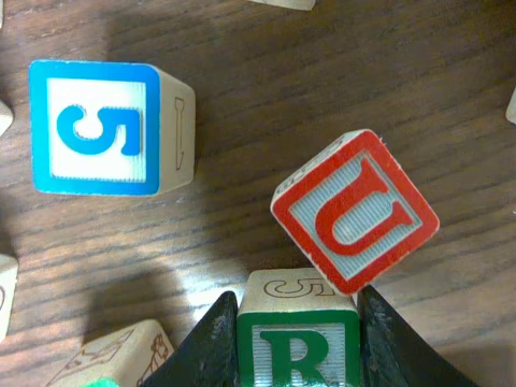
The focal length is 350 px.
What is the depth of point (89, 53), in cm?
10.6
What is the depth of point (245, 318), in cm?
8.3
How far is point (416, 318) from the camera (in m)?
0.12
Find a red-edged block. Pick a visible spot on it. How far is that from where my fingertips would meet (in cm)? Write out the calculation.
Where the fingertips would meet: pixel (287, 319), depth ≈ 9.5 cm
Red-edged block: pixel (350, 209), depth ≈ 8.1 cm
Forward = object depth − fingertip depth = 8.1 − 9.5 = -1.4 cm
Right of the fingertips ≈ 1.5 cm
Down from the fingertips ≈ -3.1 cm
Total distance = √(forward² + right² + down²) = √((-1.4)² + 1.5² + (-3.1)²) = 3.7 cm
